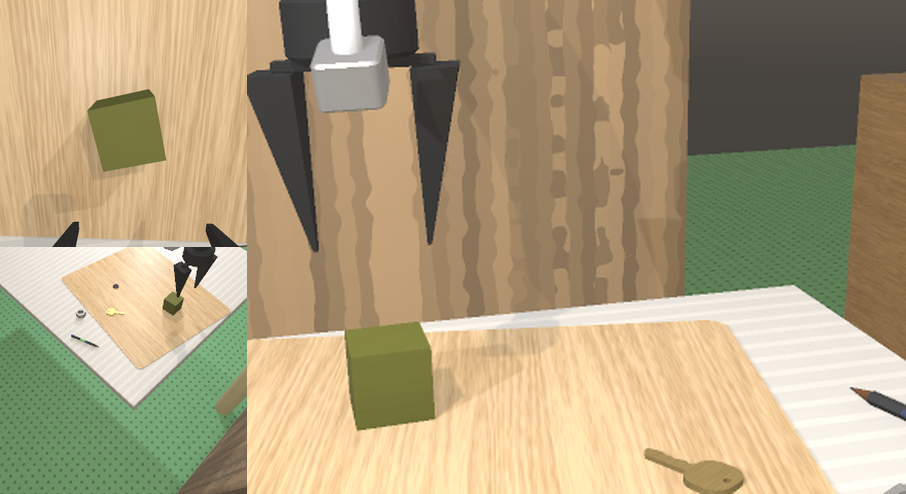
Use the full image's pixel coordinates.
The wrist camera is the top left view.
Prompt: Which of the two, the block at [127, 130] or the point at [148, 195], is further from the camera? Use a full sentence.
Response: In terms of distance to the camera, between the block at [127, 130] and the point at [148, 195] the larger belongs to the point at [148, 195].

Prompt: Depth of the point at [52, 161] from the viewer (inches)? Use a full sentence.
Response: The distance between the lens and the point at [52, 161] is 7.5 in.

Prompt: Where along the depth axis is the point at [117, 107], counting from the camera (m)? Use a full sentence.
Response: The point at [117, 107] is at a depth of 0.136 m.

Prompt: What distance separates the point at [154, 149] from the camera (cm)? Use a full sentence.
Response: Looking through the camera, the point at [154, 149] is about 14.2 cm away.

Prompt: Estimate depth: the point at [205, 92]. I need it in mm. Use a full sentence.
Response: In camera coordinates, the point at [205, 92] has a depth of 174 mm.

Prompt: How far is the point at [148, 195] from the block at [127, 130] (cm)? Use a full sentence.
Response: The point at [148, 195] and the block at [127, 130] are 8.5 cm apart.

